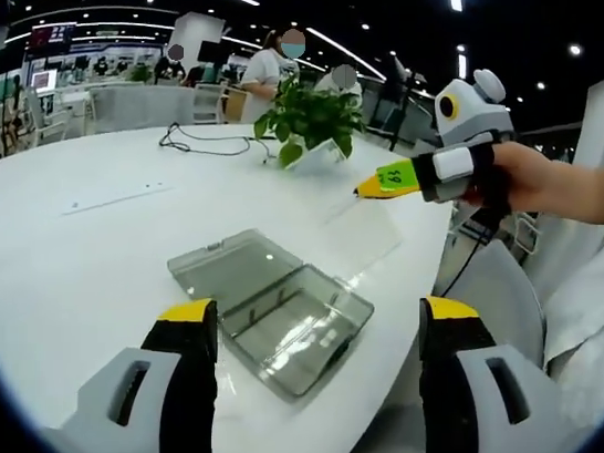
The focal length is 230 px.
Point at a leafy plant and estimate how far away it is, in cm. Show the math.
Location: (306, 114)
Edges: (264, 114), (351, 141)
Size in pixels = √((351 − 264)² + (141 − 114)²) = 91 px
True size ≈ 28.4 cm
Distance = focal length × true size ÷ size in pixels = 230 × 28.4 ÷ 91 = 71.8 cm
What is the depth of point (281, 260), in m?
0.339
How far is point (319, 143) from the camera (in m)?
0.703
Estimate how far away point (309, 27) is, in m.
4.201
